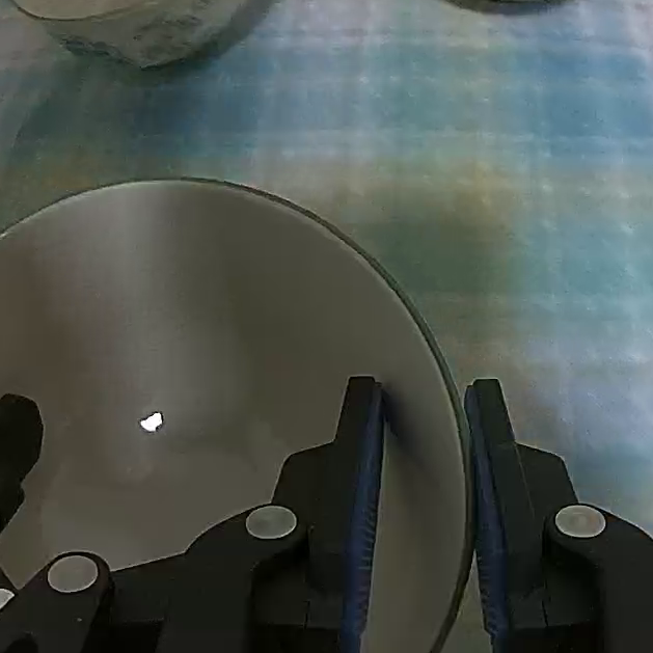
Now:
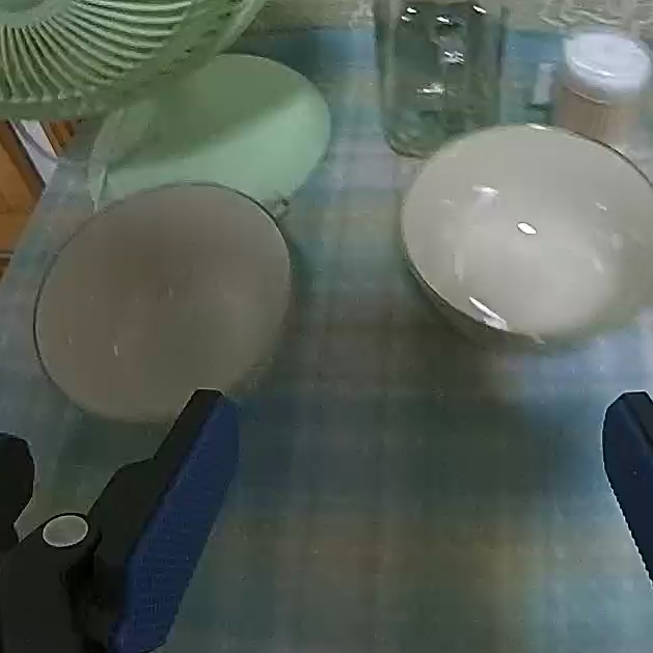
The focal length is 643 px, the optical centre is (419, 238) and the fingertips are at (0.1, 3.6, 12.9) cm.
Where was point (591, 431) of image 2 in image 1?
[581, 82]
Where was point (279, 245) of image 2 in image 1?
out of view
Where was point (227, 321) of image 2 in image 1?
out of view
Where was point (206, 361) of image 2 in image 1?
out of view
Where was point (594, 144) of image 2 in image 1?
out of view
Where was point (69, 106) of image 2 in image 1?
out of view
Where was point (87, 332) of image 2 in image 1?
out of view
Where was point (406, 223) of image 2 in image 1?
out of view
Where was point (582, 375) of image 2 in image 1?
[566, 35]
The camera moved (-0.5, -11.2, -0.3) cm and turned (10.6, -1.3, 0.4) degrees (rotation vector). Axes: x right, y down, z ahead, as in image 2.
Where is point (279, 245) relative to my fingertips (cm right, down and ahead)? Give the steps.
Match in image 1: out of view, so can't triangulate
Estimated depth ≈ 27.9 cm
Right of the camera = (x - centre x) * depth / focal length = (279 - 419) * 27.9 / 643 = -6.1 cm
Down from the camera = (y - centre y) * depth / focal length = (245 - 238) * 27.9 / 643 = 0.3 cm
From the fingertips = (right, down, depth) - fingertips = (-6.1, 0.3, 27.9) - (0.1, 3.6, 12.9) = (-6.2, -3.3, 15.0) cm
Is that point where the fingertips would close? no
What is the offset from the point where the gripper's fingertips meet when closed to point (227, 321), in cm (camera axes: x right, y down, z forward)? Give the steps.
Match in image 1: out of view, so can't triangulate
Estimated depth ≈ 29.8 cm
Right of the camera ≈ -9.3 cm
Down from the camera ≈ 4.0 cm
From the fingertips = (right, down, depth) - fingertips = (-9.3, 4.0, 29.8) - (0.1, 3.6, 12.9) = (-9.4, 0.4, 16.9) cm
Is that point where the fingertips would close? no
